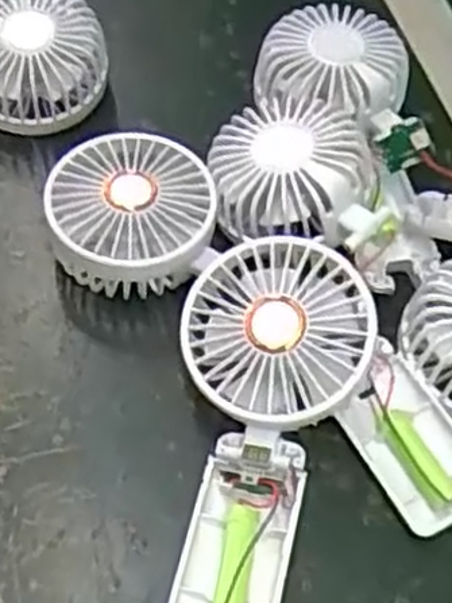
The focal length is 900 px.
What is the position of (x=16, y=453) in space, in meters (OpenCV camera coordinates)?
(-0.100, 0.073, 0.420)

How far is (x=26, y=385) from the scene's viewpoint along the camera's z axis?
44.0 cm

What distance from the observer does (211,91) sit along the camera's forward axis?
589 mm

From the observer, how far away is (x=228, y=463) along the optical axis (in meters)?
0.410

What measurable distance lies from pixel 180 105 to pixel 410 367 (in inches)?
9.85

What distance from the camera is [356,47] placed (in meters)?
0.530

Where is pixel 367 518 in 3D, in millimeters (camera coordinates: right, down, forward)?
(64, 100, 418)

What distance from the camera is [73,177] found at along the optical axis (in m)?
0.461

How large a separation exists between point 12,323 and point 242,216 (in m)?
0.134

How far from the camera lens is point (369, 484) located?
42.2 cm

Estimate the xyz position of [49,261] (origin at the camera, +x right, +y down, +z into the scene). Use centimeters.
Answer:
(-9.5, -2.2, 47.7)

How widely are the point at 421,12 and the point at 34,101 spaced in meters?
0.291

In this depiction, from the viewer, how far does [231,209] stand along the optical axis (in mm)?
486

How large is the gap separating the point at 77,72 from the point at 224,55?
105mm

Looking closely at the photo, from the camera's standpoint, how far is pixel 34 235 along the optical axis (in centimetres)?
48.8

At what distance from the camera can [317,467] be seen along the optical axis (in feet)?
1.400
